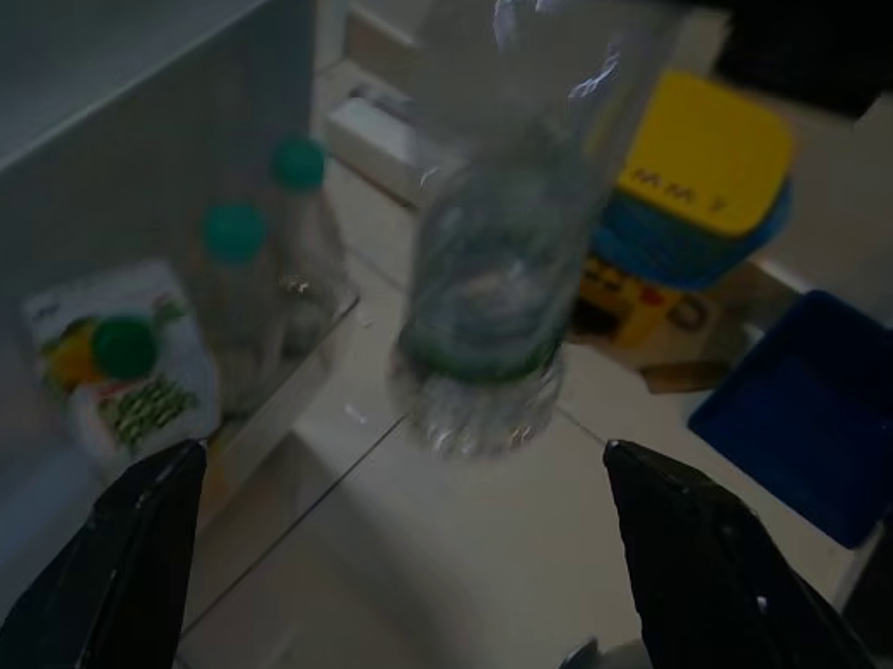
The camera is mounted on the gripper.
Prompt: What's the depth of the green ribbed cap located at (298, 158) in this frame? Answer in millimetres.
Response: Depth: 361 millimetres.

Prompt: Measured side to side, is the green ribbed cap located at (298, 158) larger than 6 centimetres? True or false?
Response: False.

